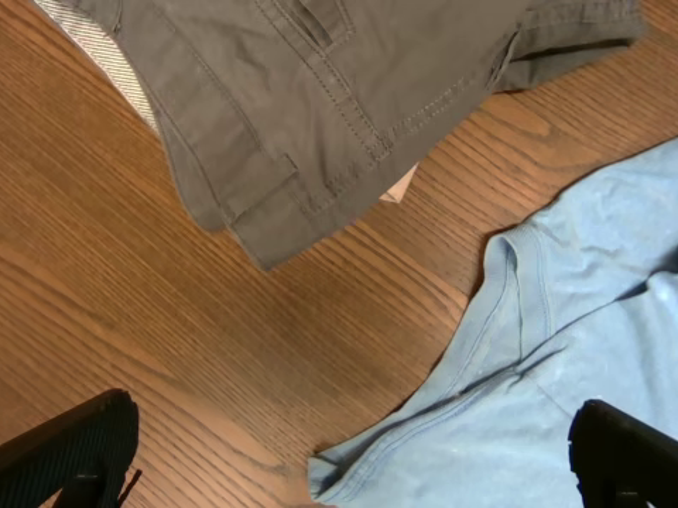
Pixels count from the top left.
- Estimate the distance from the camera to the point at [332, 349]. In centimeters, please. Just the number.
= 30.3
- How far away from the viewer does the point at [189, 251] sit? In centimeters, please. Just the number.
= 31.8
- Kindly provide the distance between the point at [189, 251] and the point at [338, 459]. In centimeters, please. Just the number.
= 17.1
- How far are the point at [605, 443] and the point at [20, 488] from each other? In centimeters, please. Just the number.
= 9.5
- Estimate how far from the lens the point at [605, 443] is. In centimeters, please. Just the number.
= 8.2
